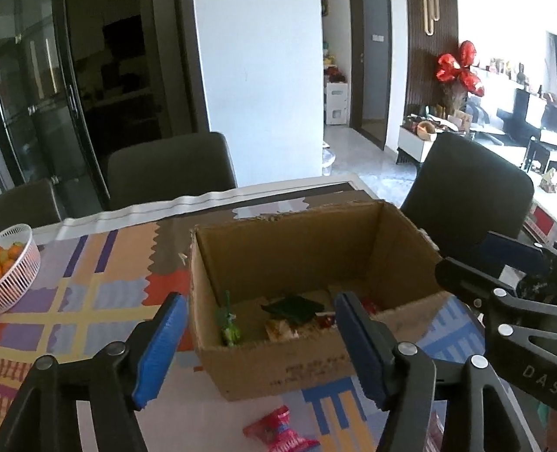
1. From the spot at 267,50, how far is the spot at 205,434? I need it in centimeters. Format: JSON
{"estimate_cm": 136.5}
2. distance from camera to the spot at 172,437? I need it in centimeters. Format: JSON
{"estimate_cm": 21.5}
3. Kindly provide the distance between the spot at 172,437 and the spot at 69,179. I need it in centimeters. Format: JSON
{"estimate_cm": 173.5}
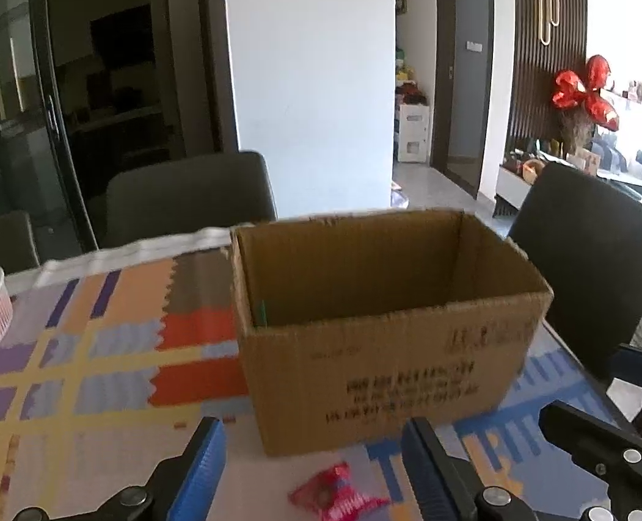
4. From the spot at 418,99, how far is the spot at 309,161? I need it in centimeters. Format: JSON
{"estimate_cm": 253.5}
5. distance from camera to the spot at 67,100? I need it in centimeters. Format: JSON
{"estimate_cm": 274.8}
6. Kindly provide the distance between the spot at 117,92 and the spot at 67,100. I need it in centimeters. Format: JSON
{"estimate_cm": 53.6}
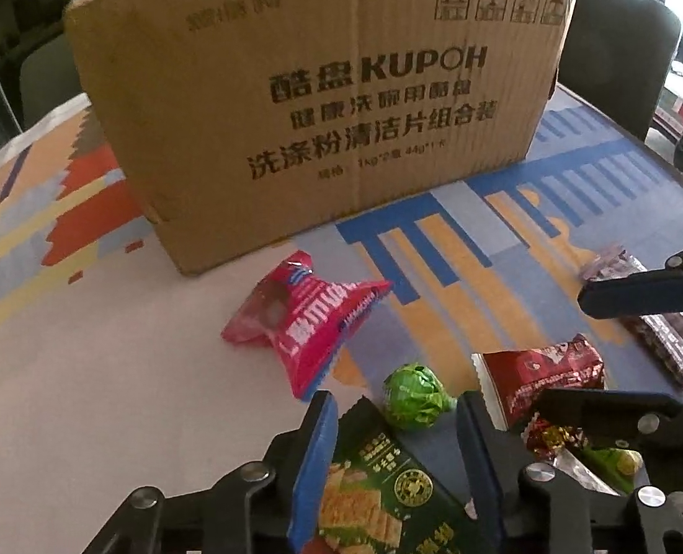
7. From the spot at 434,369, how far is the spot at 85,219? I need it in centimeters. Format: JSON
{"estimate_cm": 27.1}
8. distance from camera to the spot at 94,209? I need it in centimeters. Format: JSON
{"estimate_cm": 25.2}
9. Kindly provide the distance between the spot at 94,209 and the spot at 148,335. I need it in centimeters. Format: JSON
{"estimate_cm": 14.5}
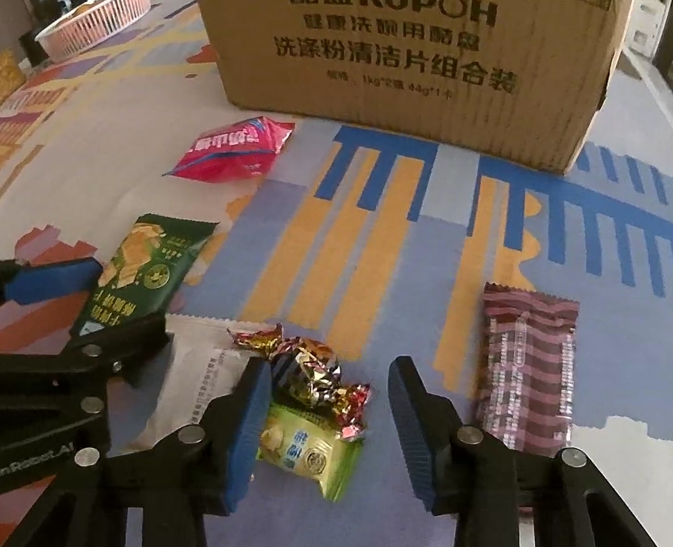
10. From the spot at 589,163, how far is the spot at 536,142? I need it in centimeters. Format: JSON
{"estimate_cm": 5.8}
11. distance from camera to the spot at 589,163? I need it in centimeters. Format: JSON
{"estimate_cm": 18.7}
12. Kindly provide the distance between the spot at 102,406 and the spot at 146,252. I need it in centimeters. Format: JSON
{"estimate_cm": 9.7}
